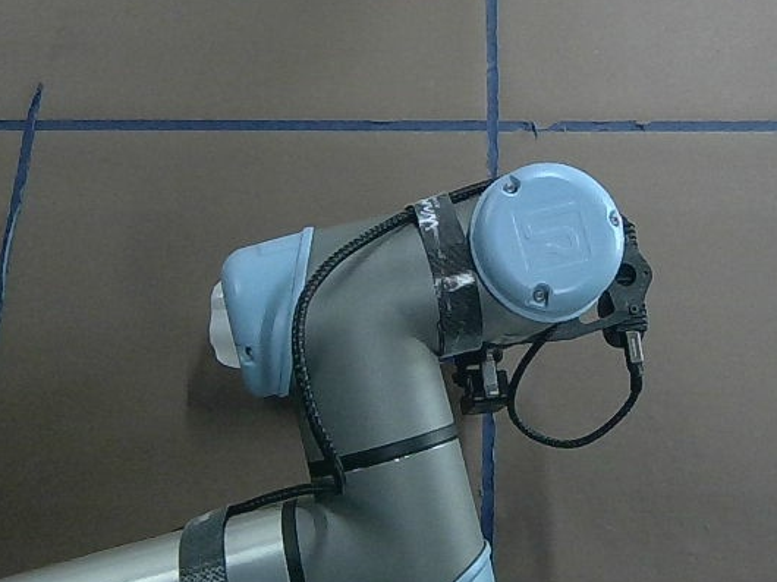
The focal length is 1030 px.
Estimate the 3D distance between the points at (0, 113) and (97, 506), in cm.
35.9
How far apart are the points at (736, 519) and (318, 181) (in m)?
0.442
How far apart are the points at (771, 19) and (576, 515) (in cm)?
47.9
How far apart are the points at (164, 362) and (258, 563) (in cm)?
39.1
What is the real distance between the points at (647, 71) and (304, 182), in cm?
31.9
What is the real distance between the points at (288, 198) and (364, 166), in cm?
7.0
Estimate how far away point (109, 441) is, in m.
0.796
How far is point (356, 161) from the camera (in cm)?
88.6
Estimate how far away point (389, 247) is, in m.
0.493
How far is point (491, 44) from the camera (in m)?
0.930
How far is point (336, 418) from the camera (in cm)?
48.1
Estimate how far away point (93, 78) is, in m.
0.909
